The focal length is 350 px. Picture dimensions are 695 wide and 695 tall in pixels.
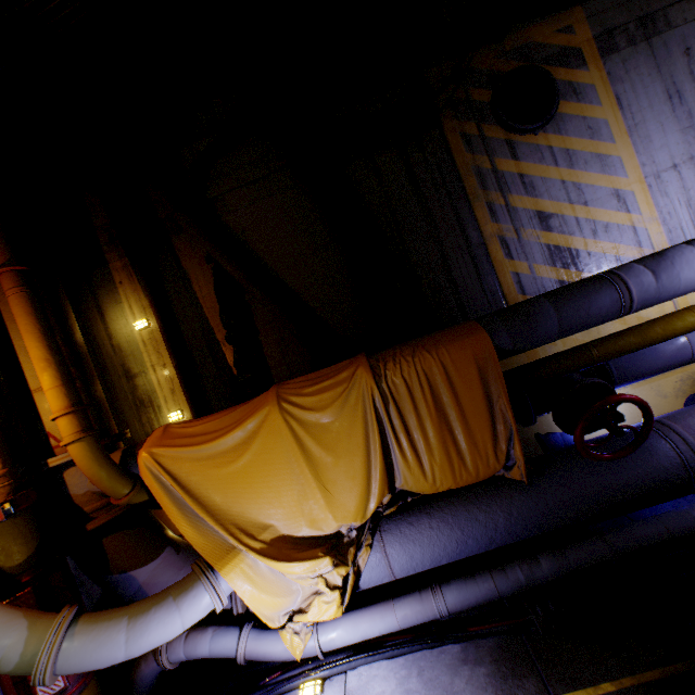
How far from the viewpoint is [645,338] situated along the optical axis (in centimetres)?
340

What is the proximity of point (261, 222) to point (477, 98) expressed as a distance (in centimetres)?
323

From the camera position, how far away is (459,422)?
3428mm

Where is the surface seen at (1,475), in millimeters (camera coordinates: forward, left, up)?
(3104, 3089, -1140)

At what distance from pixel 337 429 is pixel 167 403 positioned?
2.83 m

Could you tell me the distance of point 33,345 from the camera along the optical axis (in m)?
3.31

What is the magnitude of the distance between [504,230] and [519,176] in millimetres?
712

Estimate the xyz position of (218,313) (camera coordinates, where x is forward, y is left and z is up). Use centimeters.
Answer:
(482, 179, 47)

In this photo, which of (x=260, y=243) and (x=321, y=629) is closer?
(x=321, y=629)

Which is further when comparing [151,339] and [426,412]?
[151,339]

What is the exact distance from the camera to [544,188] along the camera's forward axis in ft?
14.6

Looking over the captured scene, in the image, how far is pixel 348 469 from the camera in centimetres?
345

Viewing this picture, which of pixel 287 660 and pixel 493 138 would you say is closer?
pixel 287 660

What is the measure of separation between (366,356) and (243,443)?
1.51 meters

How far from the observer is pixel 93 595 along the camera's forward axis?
13.7 ft

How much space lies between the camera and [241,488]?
3451 millimetres

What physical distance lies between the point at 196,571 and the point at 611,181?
635 cm

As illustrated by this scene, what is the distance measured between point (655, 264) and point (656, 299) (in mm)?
329

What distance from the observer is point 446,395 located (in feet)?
11.2

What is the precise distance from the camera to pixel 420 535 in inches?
137

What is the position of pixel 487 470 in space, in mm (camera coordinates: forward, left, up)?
(3506, -1408, -1243)
